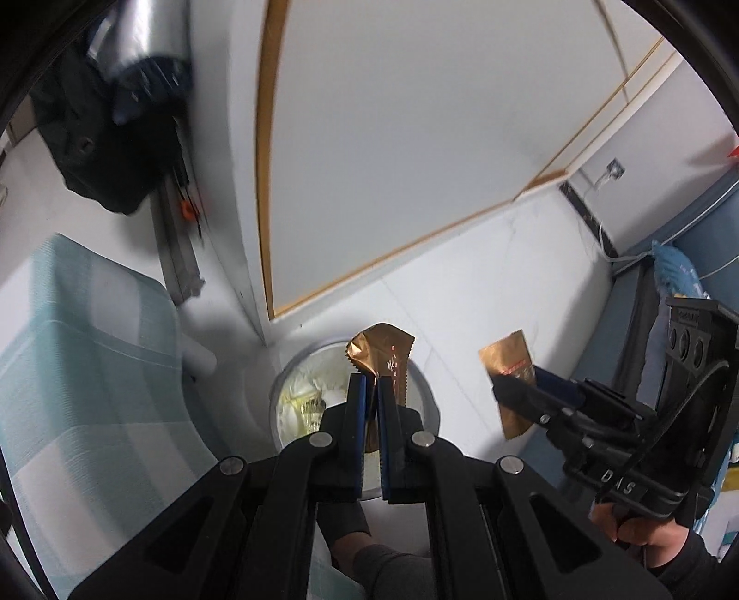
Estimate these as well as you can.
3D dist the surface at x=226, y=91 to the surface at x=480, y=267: 75.6 cm
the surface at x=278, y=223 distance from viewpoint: 23.6 cm
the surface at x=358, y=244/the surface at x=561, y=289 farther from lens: The surface at x=561, y=289
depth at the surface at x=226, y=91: 10.1 cm
